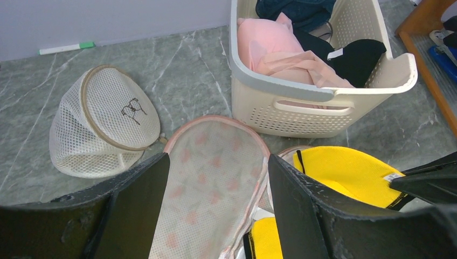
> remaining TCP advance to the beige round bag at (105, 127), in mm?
146 mm
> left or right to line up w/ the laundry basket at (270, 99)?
Right
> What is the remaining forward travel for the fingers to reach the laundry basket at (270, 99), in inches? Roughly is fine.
7 in
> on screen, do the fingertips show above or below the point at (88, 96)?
Below
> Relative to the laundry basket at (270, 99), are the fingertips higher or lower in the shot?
Lower
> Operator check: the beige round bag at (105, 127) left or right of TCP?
Left
